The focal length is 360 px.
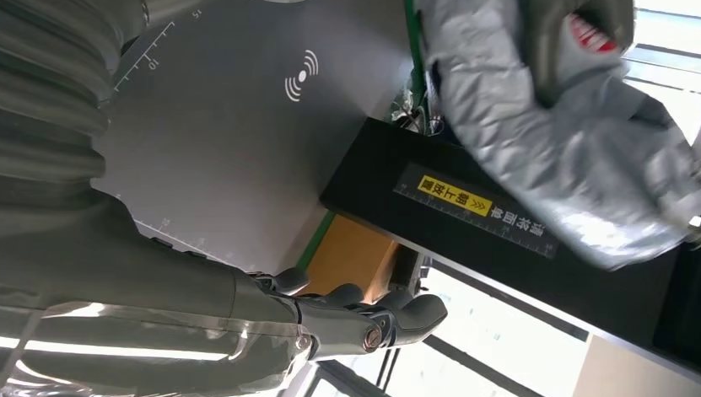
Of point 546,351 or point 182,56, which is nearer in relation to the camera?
point 182,56

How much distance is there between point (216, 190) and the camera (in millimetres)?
346

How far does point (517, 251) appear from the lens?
42.5cm

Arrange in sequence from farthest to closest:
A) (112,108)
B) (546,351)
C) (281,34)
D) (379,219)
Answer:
(546,351) > (379,219) > (281,34) > (112,108)

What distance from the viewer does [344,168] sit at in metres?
0.530

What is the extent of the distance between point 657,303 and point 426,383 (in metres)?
2.640

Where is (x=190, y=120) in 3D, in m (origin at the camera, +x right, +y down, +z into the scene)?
(-0.129, -0.063, 0.293)

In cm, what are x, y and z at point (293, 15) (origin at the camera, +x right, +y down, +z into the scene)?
(-5.5, -17.5, 34.7)

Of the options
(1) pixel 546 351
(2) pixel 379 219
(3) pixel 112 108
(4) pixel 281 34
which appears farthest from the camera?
(1) pixel 546 351

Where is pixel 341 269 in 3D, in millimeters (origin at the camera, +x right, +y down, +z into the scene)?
(-16, 121, 619)

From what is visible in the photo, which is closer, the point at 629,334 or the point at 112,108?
the point at 112,108

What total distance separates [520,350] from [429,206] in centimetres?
266.2

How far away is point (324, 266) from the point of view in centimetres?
62.8

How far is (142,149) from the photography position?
0.268 meters

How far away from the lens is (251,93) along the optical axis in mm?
339

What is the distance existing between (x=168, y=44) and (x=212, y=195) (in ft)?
0.455

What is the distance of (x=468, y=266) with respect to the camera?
1.427 feet

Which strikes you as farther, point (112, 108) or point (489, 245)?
point (489, 245)

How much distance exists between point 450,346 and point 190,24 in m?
2.914

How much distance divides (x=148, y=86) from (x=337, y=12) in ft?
0.769

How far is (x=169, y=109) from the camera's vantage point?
273 mm

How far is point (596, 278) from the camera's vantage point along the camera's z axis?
1.292 feet

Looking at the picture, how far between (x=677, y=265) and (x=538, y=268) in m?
0.136
